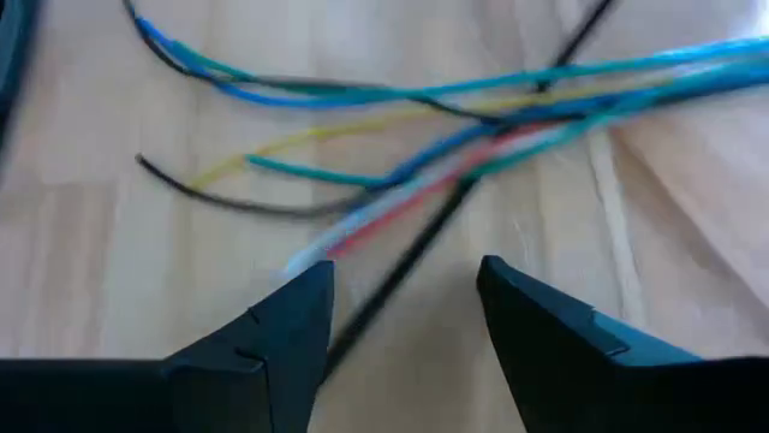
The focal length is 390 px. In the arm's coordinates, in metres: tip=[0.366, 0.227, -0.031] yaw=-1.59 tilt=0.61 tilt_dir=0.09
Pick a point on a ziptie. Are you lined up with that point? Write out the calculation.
Ziptie: at (397, 283)
Going straight down, the gripper lands at: (424, 284)
Gap right in the image ≈ -0.008 m
Gap up in the image ≈ 0.000 m
Image right, in the arm's axes = (cos(yaw), sin(yaw)) = (cos(-1.59), sin(-1.59)) = (-0.019, -1.000)
Image up, in the arm's axes = (-sin(yaw), cos(yaw)) = (1.000, -0.019)
Move = gap right × image right + gap up × image up = -0.008 × (-0.019, -1.000) + 0.000 × (1.000, -0.019) = (0.000, 0.008) m
Target = tip + move = (0.366, 0.227) + (0.000, 0.008) = (0.366, 0.235) m
Length of the move = √(0.000² + 0.008²) = 0.008 m
Lined up (within 0.02 m)? 0.008 < 0.02, so yes
